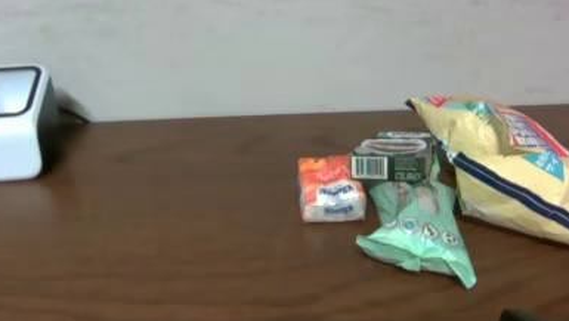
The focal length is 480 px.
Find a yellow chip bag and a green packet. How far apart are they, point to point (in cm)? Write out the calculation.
Yellow chip bag: pixel (528, 191), depth ≈ 34.8 cm
Green packet: pixel (416, 241), depth ≈ 33.8 cm
Gap across the image ≈ 9.3 cm
Depth gap = 34.8 - 33.8 = 1.0 cm
Total distance = √(gap across the image² + depth gap²) = √(9.3² + 1.0²) = 9.4 cm
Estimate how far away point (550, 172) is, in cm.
34.6
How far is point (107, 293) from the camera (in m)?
0.351
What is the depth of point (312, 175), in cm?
42.6
